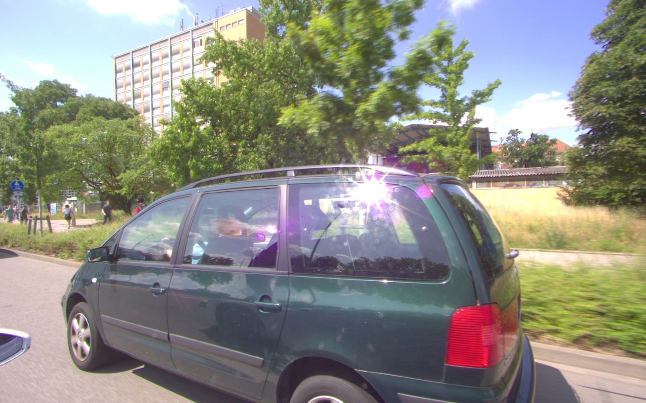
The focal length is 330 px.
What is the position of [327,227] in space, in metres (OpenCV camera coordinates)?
(0.02, 0.11, 1.93)

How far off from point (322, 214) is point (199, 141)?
16518mm

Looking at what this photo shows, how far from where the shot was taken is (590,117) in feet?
42.1

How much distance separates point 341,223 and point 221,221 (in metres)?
1.24

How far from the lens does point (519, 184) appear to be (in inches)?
870

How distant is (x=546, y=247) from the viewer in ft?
29.3

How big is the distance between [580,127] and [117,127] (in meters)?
27.8

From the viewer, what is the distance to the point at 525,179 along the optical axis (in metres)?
22.0

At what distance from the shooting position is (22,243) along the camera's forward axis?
13.2m

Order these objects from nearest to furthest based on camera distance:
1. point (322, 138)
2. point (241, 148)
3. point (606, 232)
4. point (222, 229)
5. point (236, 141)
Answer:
point (222, 229)
point (322, 138)
point (606, 232)
point (241, 148)
point (236, 141)

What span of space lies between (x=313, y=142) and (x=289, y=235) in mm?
13718

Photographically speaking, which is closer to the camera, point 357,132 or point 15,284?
point 357,132

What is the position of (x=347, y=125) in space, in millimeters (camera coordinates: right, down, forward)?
(372, -1247, 5198)

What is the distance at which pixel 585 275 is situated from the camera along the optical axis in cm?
403

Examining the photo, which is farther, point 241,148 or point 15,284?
point 241,148

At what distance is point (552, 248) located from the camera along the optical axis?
883 cm

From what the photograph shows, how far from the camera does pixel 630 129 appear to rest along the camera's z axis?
11540 millimetres

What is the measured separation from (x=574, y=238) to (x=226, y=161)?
14.6 m

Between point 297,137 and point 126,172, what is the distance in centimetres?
1787

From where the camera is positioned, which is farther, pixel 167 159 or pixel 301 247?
pixel 167 159

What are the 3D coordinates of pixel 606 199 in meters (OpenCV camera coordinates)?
(17.10, -0.47, 19.94)

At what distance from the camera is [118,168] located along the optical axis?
1091 inches

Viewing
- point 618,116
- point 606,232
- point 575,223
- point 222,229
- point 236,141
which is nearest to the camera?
point 222,229
